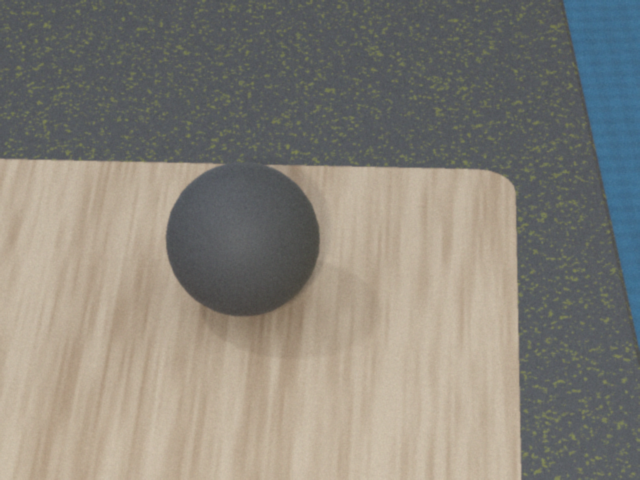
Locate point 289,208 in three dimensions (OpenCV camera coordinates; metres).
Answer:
(-0.011, -0.011, 0.896)

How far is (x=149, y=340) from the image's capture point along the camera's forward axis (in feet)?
3.002

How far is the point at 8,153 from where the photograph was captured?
39.70 inches

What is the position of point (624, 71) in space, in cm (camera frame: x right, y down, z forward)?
(30.8, -17.1, 252.5)

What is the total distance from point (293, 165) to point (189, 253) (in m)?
0.116

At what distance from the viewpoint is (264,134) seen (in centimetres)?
101.7

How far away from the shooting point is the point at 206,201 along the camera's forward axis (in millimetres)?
894

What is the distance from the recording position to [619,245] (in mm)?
2301

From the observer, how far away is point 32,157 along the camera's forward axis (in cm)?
100.6

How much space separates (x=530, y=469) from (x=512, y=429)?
2.1 centimetres

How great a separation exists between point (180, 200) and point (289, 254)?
0.150ft

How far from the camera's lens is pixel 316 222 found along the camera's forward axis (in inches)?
35.84

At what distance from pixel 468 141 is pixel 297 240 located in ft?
0.460

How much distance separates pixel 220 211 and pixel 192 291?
0.034 meters

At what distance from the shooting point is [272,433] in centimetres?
87.5

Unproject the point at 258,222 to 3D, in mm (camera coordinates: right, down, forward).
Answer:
(-22, -6, 889)

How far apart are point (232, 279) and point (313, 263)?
34mm

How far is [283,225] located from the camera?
2.927 ft
